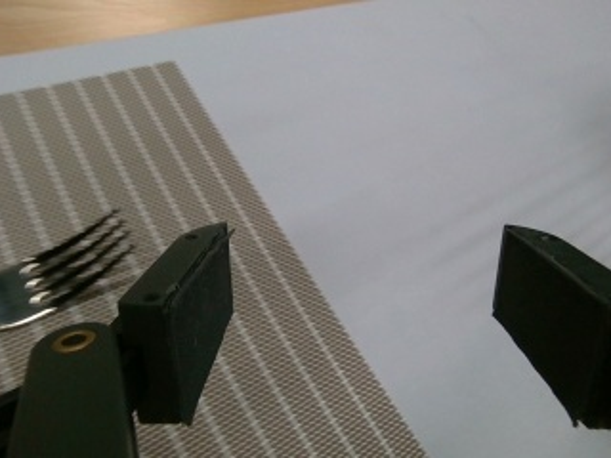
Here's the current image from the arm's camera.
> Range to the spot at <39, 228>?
The camera is 17.3 centimeters from the spot at <39, 228>.
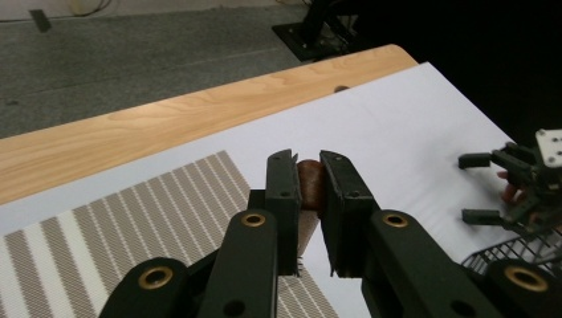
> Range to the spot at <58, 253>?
The camera is 22.6 centimeters from the spot at <58, 253>.
